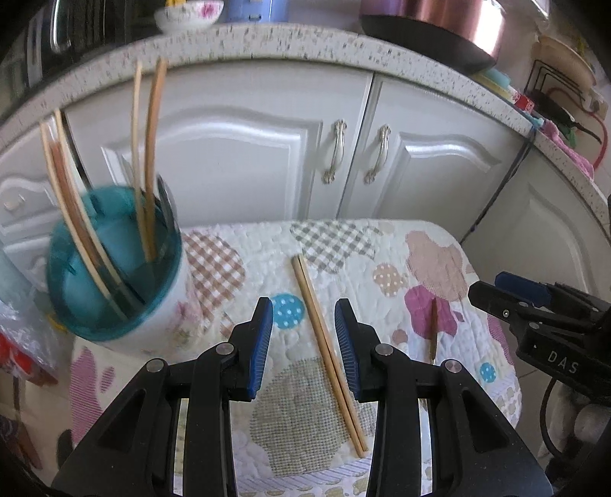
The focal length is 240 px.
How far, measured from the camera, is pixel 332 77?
0.755 feet

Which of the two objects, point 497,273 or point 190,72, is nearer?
point 190,72

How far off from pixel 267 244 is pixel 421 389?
0.844 ft

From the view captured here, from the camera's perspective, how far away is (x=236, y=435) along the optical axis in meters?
0.159

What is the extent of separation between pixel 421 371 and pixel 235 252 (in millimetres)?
254

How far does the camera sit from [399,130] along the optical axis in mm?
307

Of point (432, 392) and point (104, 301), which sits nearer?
point (432, 392)

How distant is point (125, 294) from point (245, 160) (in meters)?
0.235

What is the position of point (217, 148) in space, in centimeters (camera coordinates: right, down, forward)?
(-11.5, -13.8, 28.6)

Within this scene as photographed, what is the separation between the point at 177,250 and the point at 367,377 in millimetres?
135

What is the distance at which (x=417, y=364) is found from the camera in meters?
0.073

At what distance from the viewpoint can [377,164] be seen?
34.3 centimetres

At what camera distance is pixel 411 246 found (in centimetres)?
33.0

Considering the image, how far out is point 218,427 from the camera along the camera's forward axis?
4.7 cm

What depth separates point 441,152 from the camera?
0.345 m

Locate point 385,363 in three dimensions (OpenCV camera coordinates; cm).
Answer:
(2.9, 3.9, 7.1)

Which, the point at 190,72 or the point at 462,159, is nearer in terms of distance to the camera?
the point at 190,72

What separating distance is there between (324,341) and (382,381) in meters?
0.166

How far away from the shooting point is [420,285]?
0.287 metres

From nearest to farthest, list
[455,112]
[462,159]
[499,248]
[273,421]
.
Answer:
[273,421], [455,112], [462,159], [499,248]

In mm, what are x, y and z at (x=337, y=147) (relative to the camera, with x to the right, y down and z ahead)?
(50, -143, 307)

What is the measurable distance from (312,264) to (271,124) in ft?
0.627

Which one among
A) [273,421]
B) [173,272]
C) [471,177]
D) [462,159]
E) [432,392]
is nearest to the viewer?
[432,392]
